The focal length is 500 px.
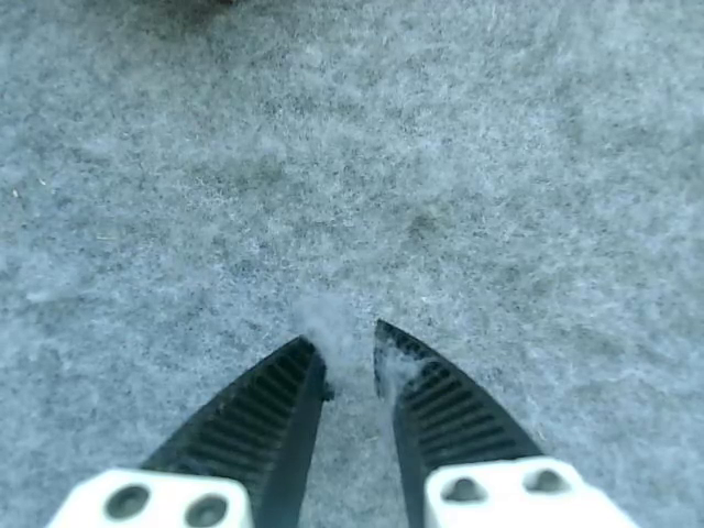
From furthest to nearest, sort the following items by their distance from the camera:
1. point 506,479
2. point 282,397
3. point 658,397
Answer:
point 658,397, point 282,397, point 506,479

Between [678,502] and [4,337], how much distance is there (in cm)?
18.5

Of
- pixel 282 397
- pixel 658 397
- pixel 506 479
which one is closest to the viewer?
pixel 506 479

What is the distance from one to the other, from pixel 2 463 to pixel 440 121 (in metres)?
0.153

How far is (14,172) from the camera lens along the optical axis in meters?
0.142

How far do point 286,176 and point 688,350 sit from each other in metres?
0.116

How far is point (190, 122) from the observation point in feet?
0.461

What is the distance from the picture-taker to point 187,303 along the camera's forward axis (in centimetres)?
13.7

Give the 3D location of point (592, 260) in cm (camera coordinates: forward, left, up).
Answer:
(13.2, -6.4, 0.1)

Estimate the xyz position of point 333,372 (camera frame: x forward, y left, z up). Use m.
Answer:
(0.133, 0.005, -0.030)

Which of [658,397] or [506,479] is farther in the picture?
[658,397]

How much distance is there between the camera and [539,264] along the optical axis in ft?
0.436

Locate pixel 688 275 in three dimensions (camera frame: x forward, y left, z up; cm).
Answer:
(13.1, -8.8, -0.3)

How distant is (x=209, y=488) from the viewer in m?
0.070

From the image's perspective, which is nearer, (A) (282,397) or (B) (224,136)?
(A) (282,397)

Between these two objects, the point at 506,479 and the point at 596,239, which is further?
the point at 596,239

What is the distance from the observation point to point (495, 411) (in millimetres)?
92

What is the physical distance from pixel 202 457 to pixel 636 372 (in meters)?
0.109

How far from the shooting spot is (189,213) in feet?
0.455

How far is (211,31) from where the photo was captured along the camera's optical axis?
0.467ft

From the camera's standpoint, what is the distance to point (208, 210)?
138mm

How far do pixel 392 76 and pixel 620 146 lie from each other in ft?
0.212

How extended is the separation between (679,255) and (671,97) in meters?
0.043
